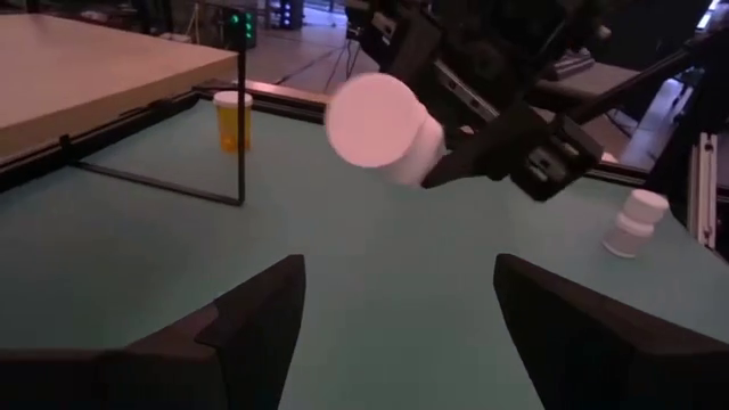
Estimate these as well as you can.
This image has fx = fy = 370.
1. What's the z-distance of the spot at x=640, y=205 from the camera? Use inches.
14.5
2. Taking the spot at x=410, y=170 as the reference, how far behind it is the spot at x=51, y=73 in depth? Use inches.
1.6
3. Kindly provide the distance between the spot at x=580, y=370 and the spot at x=29, y=334. Use inches.
12.0
